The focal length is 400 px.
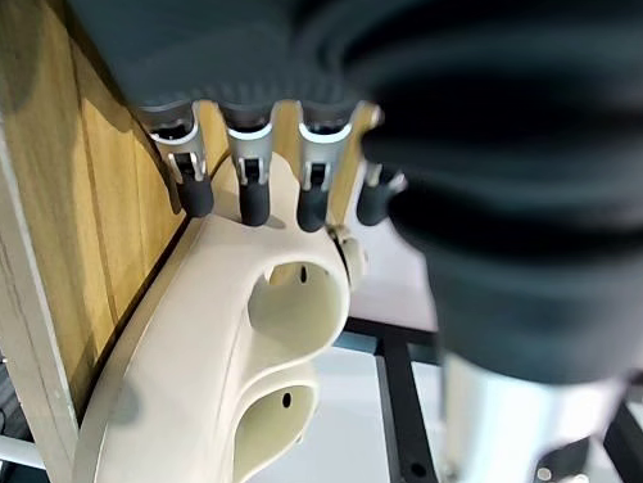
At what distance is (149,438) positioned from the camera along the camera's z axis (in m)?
0.11

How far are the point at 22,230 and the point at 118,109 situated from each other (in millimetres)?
44

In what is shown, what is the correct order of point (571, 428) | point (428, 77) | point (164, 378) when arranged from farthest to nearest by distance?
point (164, 378)
point (571, 428)
point (428, 77)

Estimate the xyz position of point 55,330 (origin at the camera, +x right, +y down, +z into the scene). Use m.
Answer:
(-0.077, 0.026, 0.111)

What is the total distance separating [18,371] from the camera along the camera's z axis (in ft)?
0.38

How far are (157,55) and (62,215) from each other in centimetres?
6.6

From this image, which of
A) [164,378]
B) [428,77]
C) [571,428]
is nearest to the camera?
[428,77]

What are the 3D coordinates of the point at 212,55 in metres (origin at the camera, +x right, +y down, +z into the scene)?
(-0.015, -0.025, 0.058)

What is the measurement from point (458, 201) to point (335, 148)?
57 mm

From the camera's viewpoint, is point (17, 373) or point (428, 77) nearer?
point (428, 77)

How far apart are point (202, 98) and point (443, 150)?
0.04 metres

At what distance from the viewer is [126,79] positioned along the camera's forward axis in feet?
0.21

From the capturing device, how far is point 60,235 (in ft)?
0.34

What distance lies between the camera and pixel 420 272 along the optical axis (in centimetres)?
37.3

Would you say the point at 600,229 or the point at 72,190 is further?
the point at 72,190

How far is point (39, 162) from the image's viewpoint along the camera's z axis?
9.3 cm

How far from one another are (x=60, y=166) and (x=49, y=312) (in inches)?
1.61

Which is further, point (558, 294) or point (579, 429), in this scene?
point (579, 429)

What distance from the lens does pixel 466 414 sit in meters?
0.10

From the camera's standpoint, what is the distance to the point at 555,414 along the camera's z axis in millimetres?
86

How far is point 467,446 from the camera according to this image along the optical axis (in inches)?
4.29

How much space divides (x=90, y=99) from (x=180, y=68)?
0.06 metres

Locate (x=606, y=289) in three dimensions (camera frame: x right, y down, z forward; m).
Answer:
(0.037, 0.006, 0.052)
